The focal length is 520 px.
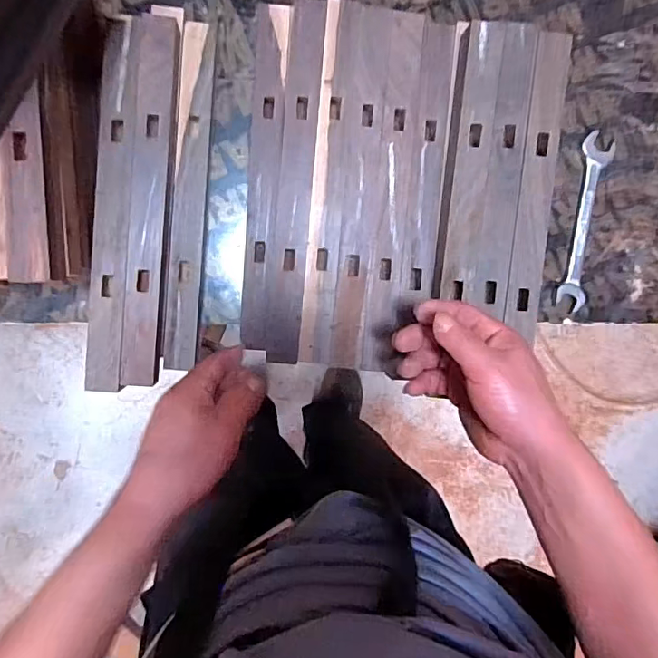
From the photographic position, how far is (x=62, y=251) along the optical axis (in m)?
0.392

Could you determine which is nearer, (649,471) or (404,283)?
(404,283)

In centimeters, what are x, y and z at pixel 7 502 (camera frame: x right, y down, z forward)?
(-75.9, 40.8, 122.2)

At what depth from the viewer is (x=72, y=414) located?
1.247 metres

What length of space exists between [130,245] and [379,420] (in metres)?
0.933

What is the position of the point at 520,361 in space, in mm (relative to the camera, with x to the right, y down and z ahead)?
(134, 22, 370)

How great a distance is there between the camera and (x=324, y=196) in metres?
0.474

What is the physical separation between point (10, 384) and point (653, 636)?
1303 millimetres

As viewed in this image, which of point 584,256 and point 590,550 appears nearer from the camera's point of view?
point 590,550

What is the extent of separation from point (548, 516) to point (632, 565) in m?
0.054

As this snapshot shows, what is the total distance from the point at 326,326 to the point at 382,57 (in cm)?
24.8

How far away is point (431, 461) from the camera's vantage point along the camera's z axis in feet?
4.331

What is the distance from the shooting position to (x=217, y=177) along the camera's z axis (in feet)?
1.698

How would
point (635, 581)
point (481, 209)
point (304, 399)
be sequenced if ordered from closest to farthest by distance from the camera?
point (635, 581) < point (481, 209) < point (304, 399)

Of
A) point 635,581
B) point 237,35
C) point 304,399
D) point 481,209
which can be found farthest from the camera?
point 304,399

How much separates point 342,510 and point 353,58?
388 mm

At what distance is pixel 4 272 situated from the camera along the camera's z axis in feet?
1.217

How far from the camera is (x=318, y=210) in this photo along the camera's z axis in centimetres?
47.4

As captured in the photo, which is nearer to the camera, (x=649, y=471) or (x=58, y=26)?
(x=58, y=26)

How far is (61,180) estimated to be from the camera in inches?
15.53

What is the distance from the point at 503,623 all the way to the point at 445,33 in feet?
1.581

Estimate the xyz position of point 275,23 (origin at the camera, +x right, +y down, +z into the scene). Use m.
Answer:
(-0.050, -0.286, 0.482)

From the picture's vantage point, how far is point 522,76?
452 millimetres
